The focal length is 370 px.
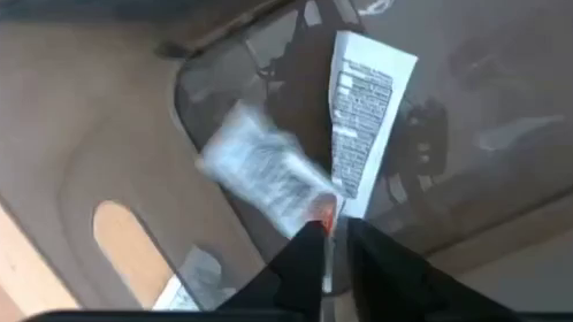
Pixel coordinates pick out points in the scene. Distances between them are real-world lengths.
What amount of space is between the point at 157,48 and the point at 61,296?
12.8cm

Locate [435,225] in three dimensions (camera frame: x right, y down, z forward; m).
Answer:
(0.063, 0.028, 0.155)

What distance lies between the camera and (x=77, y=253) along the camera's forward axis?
6.82 inches

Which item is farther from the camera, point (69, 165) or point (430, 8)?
point (69, 165)

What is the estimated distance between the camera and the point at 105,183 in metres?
0.17

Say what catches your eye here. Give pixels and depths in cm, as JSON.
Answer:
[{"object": "small sachet", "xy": [318, 207], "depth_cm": 14.3}, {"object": "blurred sachet", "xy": [259, 166], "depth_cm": 14.1}]

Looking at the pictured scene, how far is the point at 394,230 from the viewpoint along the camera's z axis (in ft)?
0.51

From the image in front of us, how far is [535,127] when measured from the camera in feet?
0.47

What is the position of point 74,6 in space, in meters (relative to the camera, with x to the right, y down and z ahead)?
(-0.081, -0.059, 0.144)

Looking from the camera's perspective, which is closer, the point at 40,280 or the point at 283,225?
the point at 283,225

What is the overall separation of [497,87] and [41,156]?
0.19m

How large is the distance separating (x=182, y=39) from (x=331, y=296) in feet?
0.41

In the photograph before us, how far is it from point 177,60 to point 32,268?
0.12 m

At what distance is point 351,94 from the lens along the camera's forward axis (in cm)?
13.9

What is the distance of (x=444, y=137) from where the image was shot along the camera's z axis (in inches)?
5.72

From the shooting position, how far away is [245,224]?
0.536ft

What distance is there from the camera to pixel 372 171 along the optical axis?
0.14 metres
